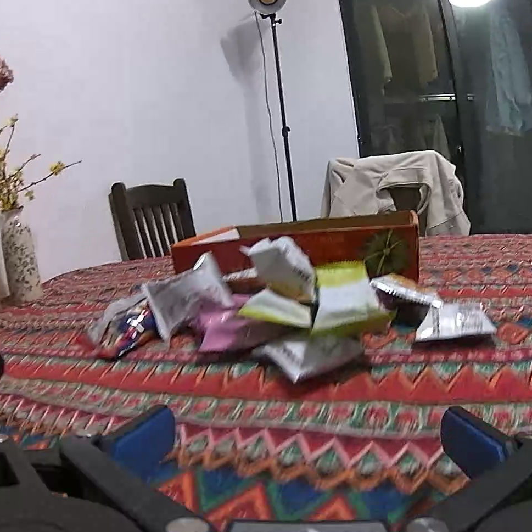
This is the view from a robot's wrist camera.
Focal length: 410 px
Question: Would a person facing the camera see the silver snack packet @ column 450, row 322 to the right of the white packet @ column 282, row 264?
A) yes
B) no
Answer: B

Question: After swapping the silver snack packet @ column 450, row 322 with the white packet @ column 282, row 264, is the silver snack packet @ column 450, row 322 on the right or left side of the white packet @ column 282, row 264, as seen by the camera?
A) left
B) right
Answer: A

Question: If the image were flipped top to bottom before planning, on which side, right or left, would the orange box @ column 380, row 240 appear?
A) right
B) left
Answer: A

